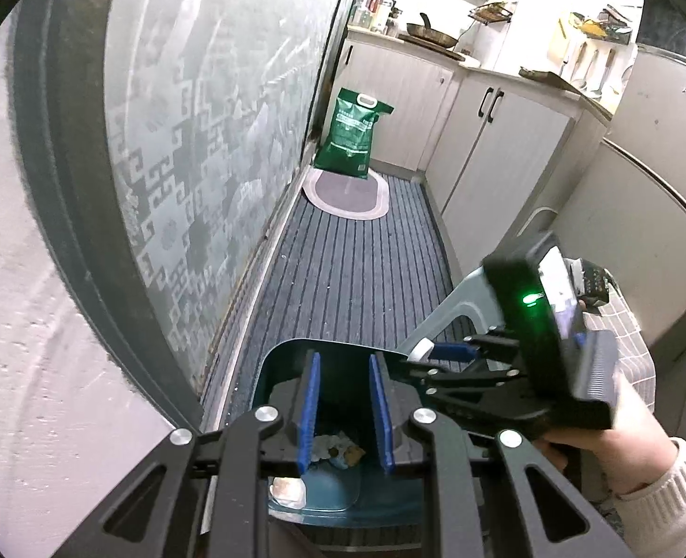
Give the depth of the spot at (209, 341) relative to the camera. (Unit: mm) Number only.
435
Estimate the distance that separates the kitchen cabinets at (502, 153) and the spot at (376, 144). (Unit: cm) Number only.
78.3
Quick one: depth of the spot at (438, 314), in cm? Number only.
40.6
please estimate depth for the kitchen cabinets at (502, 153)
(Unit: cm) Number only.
73.3
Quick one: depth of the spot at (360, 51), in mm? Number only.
1031
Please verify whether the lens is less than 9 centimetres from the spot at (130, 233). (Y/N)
N.
